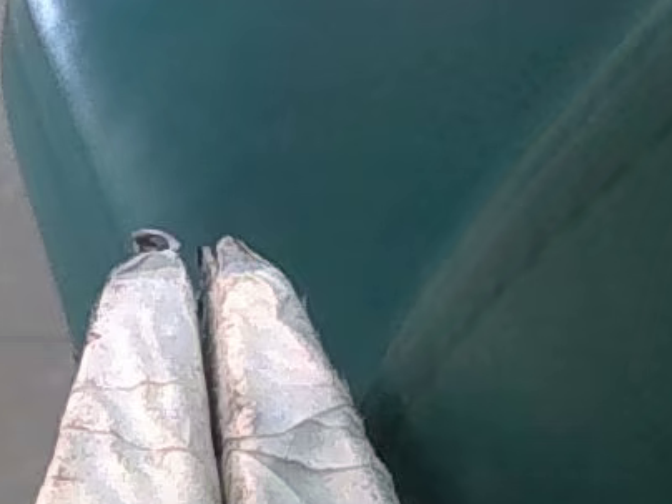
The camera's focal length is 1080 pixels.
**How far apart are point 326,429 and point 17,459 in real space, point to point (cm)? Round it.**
94

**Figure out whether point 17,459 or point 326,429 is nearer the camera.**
point 326,429

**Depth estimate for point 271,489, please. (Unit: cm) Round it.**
9

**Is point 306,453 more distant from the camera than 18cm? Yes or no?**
No

